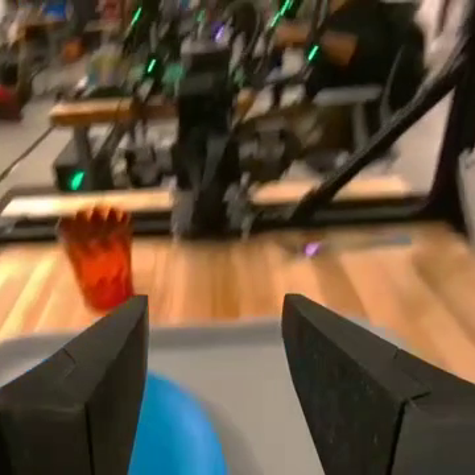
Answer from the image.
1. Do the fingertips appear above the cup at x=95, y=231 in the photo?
No.
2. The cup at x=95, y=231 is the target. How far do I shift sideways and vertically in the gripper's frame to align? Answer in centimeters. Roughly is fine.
12 cm left, then 11 cm down.
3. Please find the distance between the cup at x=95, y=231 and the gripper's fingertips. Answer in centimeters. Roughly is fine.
44 cm.
